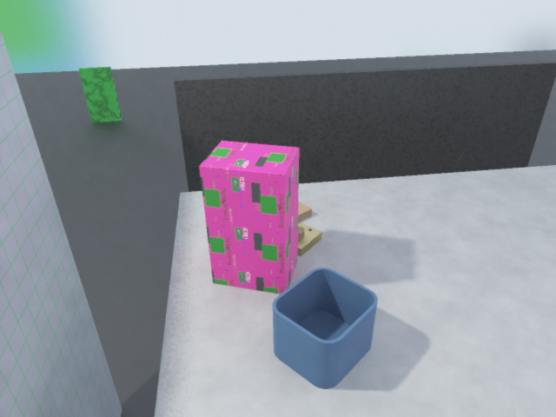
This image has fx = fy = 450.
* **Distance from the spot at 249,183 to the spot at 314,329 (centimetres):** 23
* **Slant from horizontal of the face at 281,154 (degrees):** 0
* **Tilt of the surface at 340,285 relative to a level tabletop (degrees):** 90
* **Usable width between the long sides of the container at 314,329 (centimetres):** 10
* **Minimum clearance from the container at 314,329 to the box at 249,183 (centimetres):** 5
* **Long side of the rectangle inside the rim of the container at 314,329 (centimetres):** 11
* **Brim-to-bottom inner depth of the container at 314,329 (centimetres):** 8
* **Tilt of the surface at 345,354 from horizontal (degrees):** 90
